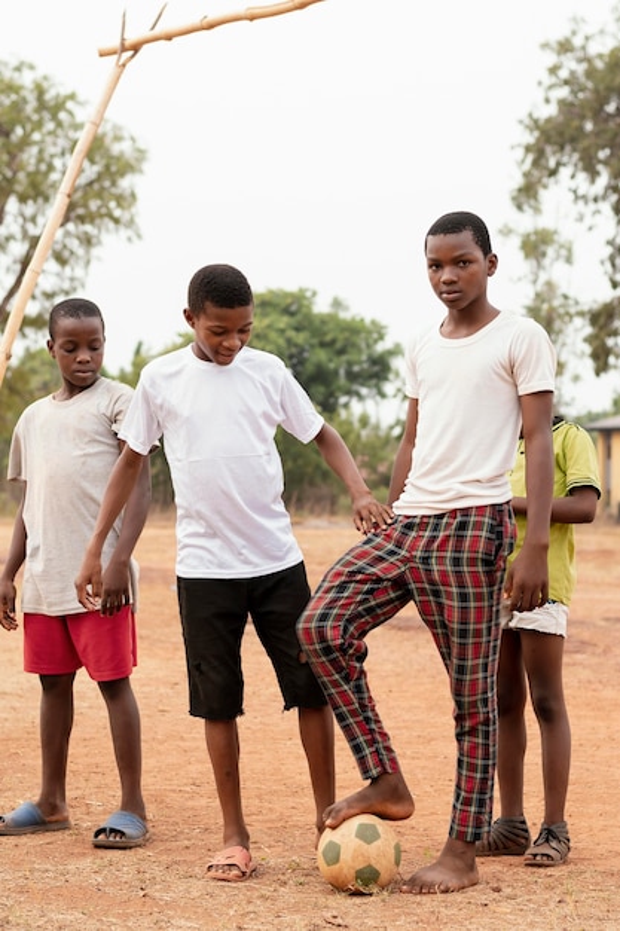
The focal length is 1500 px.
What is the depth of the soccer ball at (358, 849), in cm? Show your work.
Opposite edges: (316, 853), (401, 853)
Physical size ≈ 25.0 cm
Apparent size = 401 - 316 = 85 px
Depth = focal length · physical size / apparent size = 1500 · 25.0 / 85 = 441.2 cm
